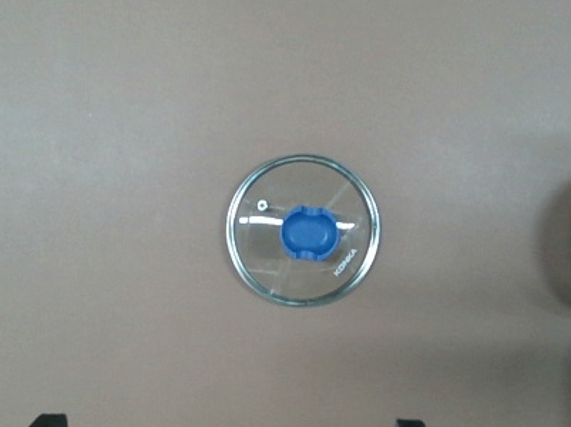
- If you stretched a string from pixel (x=118, y=74) straight to pixel (x=540, y=26), how long would it be (centimeters)? Tell me briefly.
- Roughly 48.2 cm.
- For this image, determine the depth of the lid at pixel (x=341, y=258). Answer in centimeters. Tell me briefly.
- 63.2 cm, roughly.
- What depth would a depth sensor at the camera report for pixel (x=459, y=118) (centimeters)? Tell me briefly.
- 64.4 cm from the camera.
- Distance, the lid at pixel (x=341, y=258) to pixel (x=126, y=377) (centimeters)? Tell me briefly.
- About 28.0 cm apart.
- Estimate depth: pixel (x=540, y=26). Answer in centimeters. Tell me briefly.
- Around 65.1 cm.
- what is distance of pixel (x=294, y=148) to the camera
Answer in centimeters. Answer in a sentence.
- I'd say 62.8 cm.
- Depth reading at pixel (x=126, y=377) (centimeters)? Answer in a sentence.
- I'd estimate 61.2 cm.
- Range to pixel (x=490, y=399) (centimeters)? Answer in a sentence.
- The camera is 64.6 cm from pixel (x=490, y=399).
